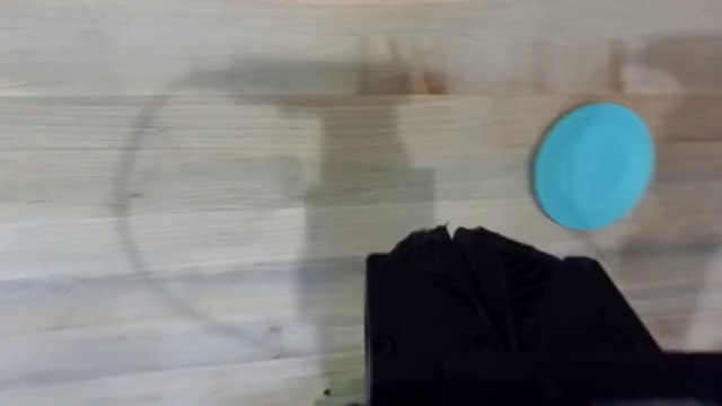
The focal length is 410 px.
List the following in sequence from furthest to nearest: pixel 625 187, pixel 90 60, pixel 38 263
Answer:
pixel 625 187, pixel 38 263, pixel 90 60

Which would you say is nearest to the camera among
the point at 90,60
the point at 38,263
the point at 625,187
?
the point at 90,60

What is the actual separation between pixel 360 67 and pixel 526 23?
0.144m

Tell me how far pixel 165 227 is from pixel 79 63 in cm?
13.4

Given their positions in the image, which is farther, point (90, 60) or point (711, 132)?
point (711, 132)

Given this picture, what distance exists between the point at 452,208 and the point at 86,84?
1.006ft

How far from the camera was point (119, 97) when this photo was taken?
30.8 cm

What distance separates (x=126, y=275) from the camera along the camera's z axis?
1.102 ft

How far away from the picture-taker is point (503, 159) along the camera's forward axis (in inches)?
14.34

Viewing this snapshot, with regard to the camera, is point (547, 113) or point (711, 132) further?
point (711, 132)

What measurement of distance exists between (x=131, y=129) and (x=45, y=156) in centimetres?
6.6

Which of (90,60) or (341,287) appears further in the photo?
(341,287)

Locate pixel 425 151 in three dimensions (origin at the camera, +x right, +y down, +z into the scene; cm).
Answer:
(5.8, -4.8, 35.2)

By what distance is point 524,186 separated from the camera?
37.3cm

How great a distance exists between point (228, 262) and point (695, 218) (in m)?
0.451

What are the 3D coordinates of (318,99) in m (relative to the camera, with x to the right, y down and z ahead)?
(-0.031, -0.086, 0.330)

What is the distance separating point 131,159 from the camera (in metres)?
0.318

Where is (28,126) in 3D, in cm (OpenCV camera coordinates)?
(-24.3, -5.9, 30.3)

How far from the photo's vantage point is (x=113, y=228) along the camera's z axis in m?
0.327

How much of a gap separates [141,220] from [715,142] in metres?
0.524

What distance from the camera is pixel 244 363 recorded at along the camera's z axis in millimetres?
368

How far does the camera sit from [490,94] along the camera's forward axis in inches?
13.76

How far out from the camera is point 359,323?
0.377 m
